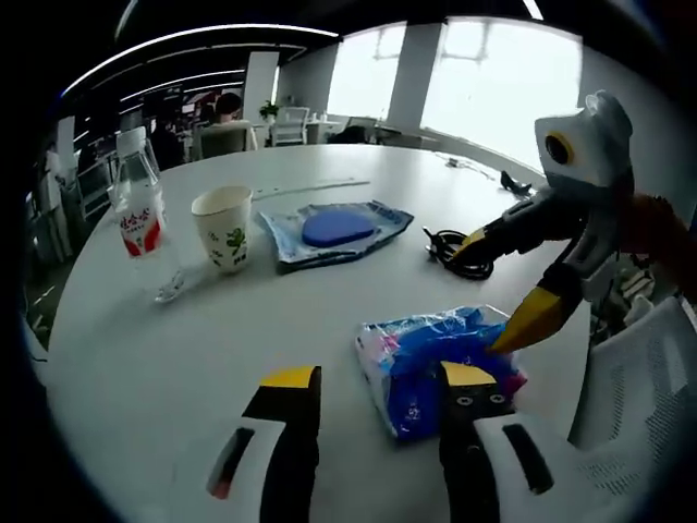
**Question:** What distance separates the spot at pixel (350, 411) from the camera, in centimeters? Just the number.
**Answer:** 14.0

**Question:** What's the distance to the spot at pixel (414, 189) from the camera position, in centimeters? Just the number.
**Answer:** 56.5

**Question:** More than 22 cm between the camera and the spot at pixel (329, 401)?
**Answer:** No

**Question:** Which of the spot at pixel (522, 325) and the spot at pixel (363, 393) is at the greater distance from the camera?
**Answer:** spot at pixel (363, 393)

**Question:** Give me the depth of the spot at pixel (425, 454). (in centimeters) Just the number.
**Answer:** 11.8

